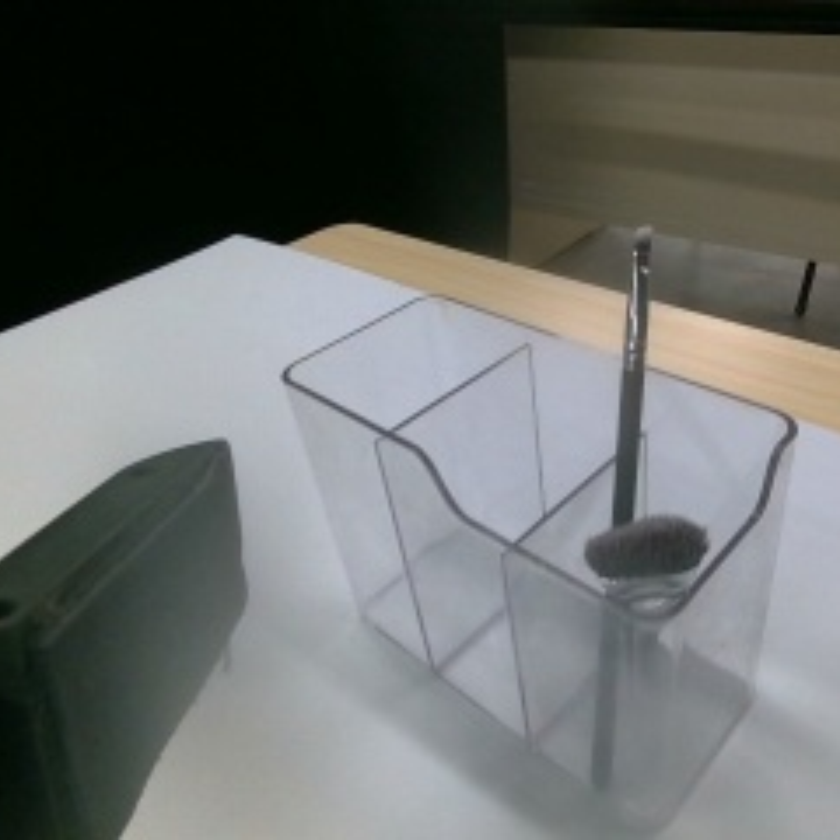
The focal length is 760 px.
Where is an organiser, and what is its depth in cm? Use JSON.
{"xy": [453, 407], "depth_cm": 20.7}
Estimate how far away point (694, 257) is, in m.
2.109
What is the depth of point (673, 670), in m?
0.165
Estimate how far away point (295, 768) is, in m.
0.223
